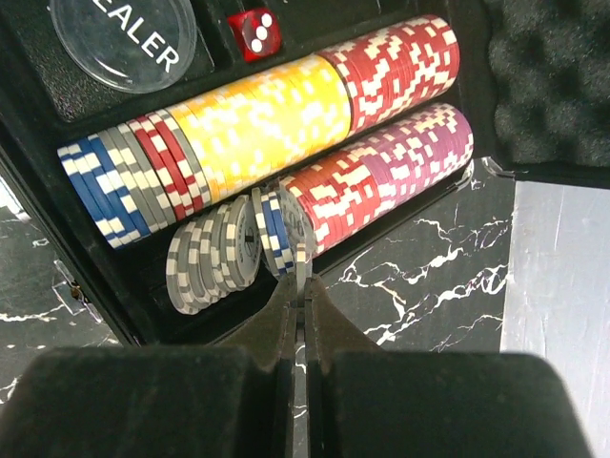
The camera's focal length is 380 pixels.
| further back: point (132, 56) or point (559, 280) | point (559, 280) |
| point (420, 178) z-depth | 184 mm |
| depth of point (307, 271) | 134 mm |
| point (217, 57) distance from viewpoint | 154 mm |
| distance camera to point (231, 34) | 149 mm |
| Euclidean point (132, 56)–point (559, 280) | 328 mm |
